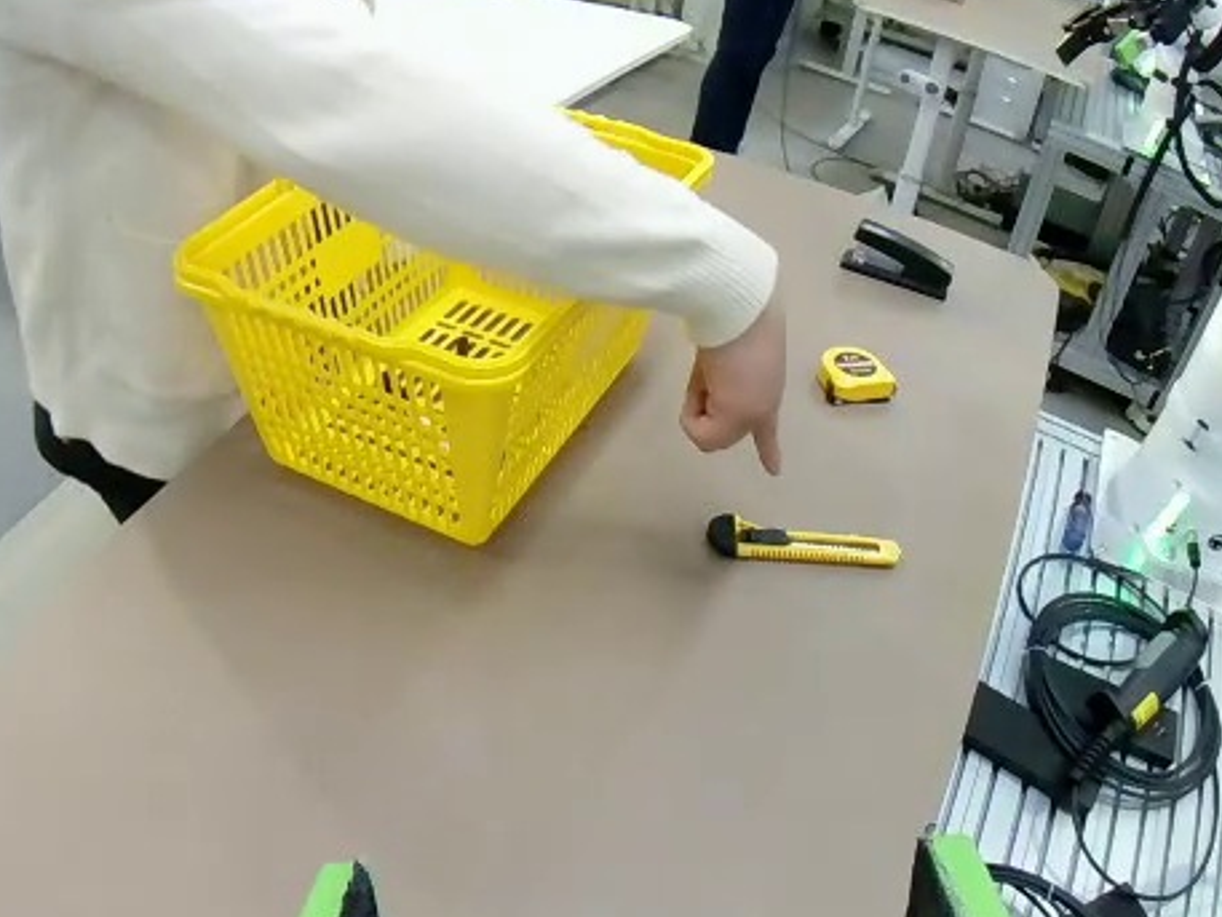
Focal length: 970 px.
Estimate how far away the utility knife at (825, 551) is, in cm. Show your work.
True span ≈ 14.4 cm
Edge pixels: (706, 532), (896, 563)
Span in pixels = √((896 - 706)² + (563 - 532)²) = 193 px
Depth = focal length · true span / span in pixels = 970 · 14.4 / 193 = 72.4 cm
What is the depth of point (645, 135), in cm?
71.5
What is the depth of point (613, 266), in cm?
49.3
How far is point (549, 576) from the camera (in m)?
0.663
